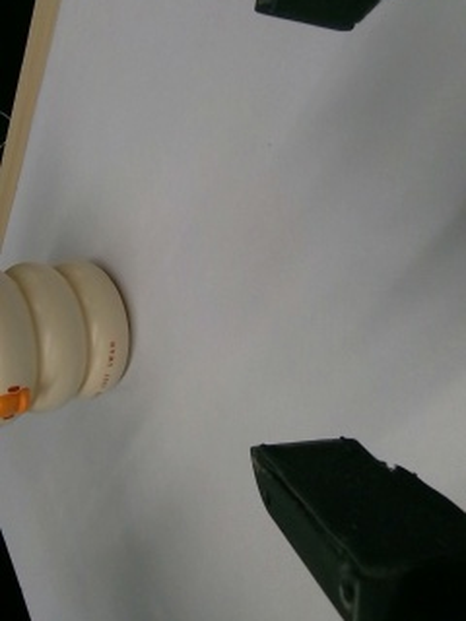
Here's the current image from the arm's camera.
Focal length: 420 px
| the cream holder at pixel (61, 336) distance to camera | 259mm |
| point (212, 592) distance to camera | 281mm |
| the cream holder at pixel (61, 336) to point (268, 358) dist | 129mm |
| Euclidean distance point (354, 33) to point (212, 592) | 321mm |
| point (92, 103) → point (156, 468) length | 267mm |
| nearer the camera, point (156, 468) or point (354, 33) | point (354, 33) |
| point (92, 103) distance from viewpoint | 298mm |
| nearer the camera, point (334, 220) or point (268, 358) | point (334, 220) |
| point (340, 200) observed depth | 180mm |
